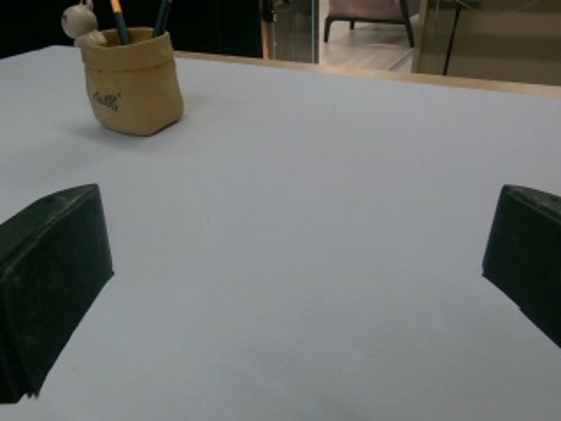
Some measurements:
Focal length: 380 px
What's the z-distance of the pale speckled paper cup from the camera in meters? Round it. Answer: I can't spot any pale speckled paper cup.
What's the depth to the pot in meters? Round it. Answer: Roughly 0.31 m.
